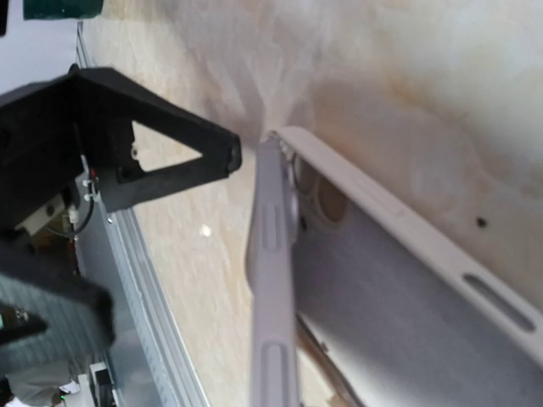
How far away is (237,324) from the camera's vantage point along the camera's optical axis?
0.222 metres

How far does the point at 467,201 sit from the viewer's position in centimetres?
9.8

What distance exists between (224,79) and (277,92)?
0.048 metres

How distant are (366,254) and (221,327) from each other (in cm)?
14.5

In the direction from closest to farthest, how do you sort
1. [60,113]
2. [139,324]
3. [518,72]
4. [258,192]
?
[518,72], [258,192], [60,113], [139,324]

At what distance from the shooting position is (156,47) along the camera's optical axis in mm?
284

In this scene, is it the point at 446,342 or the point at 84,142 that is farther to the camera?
the point at 84,142

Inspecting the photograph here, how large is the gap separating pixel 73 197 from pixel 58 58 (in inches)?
22.72

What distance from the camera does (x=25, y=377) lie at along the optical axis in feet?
7.889

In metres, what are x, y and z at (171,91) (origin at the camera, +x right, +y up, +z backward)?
(-0.060, 0.071, -0.265)

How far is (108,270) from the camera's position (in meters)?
0.554

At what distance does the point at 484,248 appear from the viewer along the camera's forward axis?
9.5 cm

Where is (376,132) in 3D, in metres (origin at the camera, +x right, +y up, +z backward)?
(0.031, 0.020, -0.121)

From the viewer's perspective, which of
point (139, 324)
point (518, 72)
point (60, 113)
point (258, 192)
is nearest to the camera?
point (518, 72)

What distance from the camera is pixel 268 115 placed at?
6.68 inches

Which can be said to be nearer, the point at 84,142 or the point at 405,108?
the point at 405,108

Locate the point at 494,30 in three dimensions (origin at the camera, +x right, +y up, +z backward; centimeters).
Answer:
(5.0, 3.8, -8.5)

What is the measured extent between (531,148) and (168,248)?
26.6 centimetres

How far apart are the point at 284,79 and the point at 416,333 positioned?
100 mm

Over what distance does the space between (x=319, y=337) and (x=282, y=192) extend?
0.192 feet

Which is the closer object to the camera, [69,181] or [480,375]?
[480,375]

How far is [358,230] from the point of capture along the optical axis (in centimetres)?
12.4

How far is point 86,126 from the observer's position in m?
0.185
